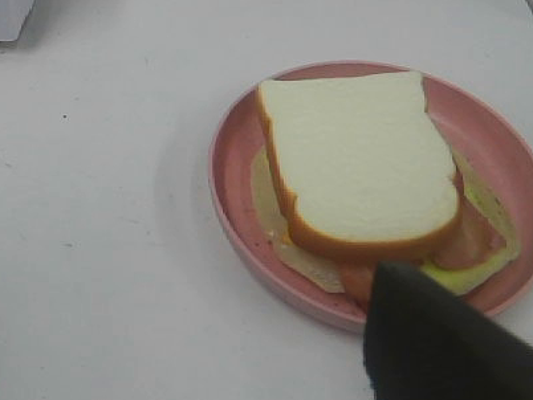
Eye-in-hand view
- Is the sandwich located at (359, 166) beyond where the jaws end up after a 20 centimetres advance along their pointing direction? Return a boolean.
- true
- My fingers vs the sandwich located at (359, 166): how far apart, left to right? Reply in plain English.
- To line the gripper up with the sandwich located at (359, 166), it needs to move 11.2 centimetres to the right.
